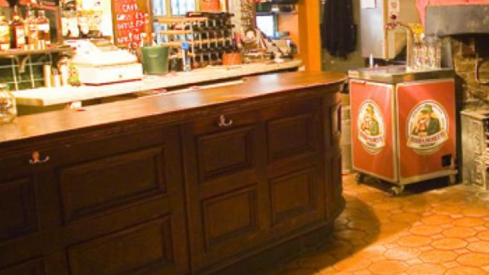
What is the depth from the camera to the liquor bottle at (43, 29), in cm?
487.9
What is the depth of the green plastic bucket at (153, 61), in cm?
543.4
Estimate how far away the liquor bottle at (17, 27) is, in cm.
471.5
